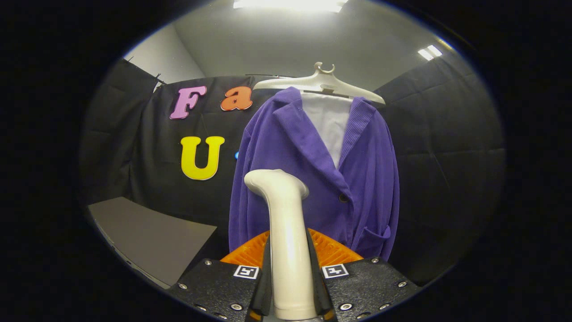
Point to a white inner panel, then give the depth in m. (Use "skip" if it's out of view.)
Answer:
x=330, y=123, 0.30 metres
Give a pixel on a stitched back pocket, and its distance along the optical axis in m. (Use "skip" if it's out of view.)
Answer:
skip
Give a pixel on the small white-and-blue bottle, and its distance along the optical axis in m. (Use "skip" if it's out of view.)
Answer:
skip
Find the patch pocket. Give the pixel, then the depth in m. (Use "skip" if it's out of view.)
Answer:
x=373, y=239, 0.24 metres
